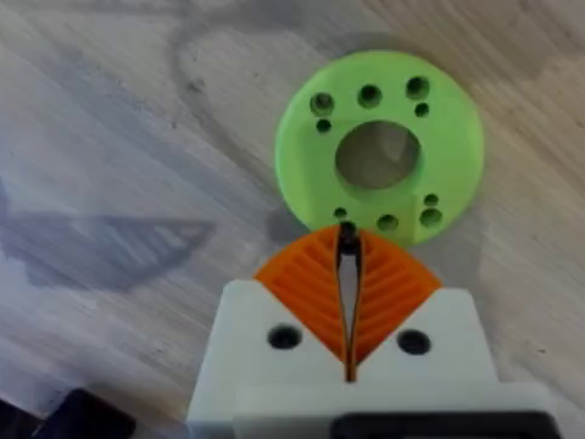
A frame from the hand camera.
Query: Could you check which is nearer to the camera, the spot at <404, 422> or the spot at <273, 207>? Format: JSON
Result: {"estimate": "spot at <404, 422>"}
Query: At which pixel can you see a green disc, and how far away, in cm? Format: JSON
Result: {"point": [379, 145], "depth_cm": 20}
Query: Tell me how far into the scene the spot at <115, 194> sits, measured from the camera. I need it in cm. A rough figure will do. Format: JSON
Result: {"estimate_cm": 23}
